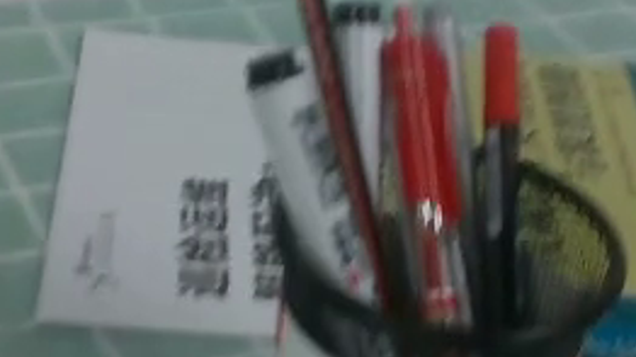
Q: Counting pixel rows from the top of the image, which of the white marker located at (285, 93) or the pen located at (501, 234) has the higher row index?
A: the pen
Q: To widen the gap between the pen located at (501, 234) and the white marker located at (285, 93) by nudging only the white marker located at (285, 93), which side of the white marker located at (285, 93) do you touch, right or left, in the camera's view?
A: right
Q: If this photo were printed on thin paper and viewed through the back against a light, would the pen located at (501, 234) appear to the left or right of the white marker located at (285, 93)?
A: left
